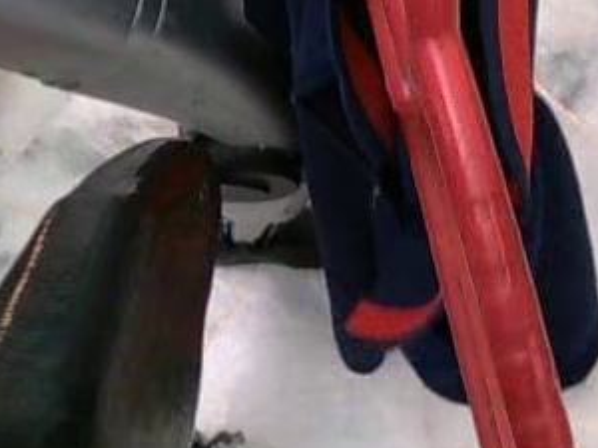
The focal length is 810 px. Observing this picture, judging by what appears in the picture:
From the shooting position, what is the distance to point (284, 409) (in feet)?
2.45

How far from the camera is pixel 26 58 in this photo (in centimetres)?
35.3

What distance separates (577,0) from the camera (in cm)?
79.7

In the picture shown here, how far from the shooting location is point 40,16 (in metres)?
0.33

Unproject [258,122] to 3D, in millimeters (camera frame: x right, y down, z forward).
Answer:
(-23, -58, 464)

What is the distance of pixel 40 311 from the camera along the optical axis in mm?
64

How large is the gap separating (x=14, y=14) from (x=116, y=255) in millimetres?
287

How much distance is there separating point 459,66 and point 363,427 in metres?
0.66

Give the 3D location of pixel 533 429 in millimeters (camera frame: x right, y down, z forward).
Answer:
(27, 23, 90)

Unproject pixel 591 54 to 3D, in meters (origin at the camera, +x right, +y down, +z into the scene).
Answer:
(0.291, -0.169, 0.778)

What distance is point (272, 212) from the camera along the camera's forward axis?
2.227 feet

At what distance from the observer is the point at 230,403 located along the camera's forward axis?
763mm

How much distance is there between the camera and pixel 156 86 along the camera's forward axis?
0.40 m

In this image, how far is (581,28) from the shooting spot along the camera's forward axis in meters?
0.79
